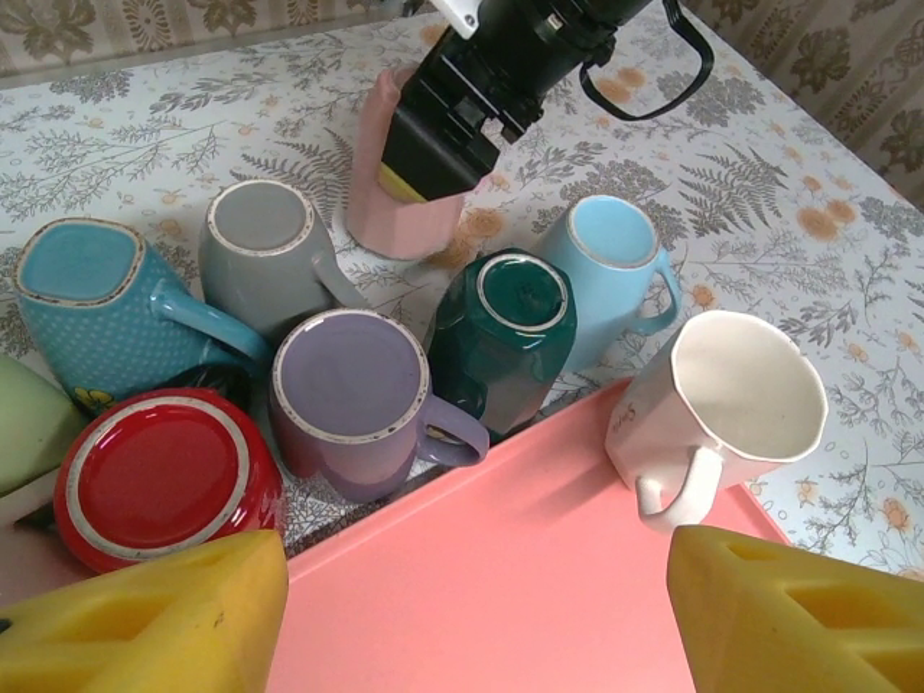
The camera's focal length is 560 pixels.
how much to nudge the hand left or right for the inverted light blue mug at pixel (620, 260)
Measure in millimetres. right: 83
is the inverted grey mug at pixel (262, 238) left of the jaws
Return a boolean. true
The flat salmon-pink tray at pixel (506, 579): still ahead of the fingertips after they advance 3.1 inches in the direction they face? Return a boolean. true
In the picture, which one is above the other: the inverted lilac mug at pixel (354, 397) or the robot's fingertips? the inverted lilac mug at pixel (354, 397)
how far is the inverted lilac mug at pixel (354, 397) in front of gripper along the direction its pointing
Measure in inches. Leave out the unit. 6.2
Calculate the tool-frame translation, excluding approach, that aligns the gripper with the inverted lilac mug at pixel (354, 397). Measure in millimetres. left: 55; down: 65
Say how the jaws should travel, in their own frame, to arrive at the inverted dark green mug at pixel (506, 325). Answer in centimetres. right: 1.6; down: 3.6; forward: 17.6
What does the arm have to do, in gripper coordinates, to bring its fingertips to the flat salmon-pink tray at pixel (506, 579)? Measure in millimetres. right: 20; down: 183; forward: 157
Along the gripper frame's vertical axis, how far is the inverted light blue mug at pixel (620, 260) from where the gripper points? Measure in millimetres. down: 22
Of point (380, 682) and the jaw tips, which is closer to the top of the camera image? the jaw tips
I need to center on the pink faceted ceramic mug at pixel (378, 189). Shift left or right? left
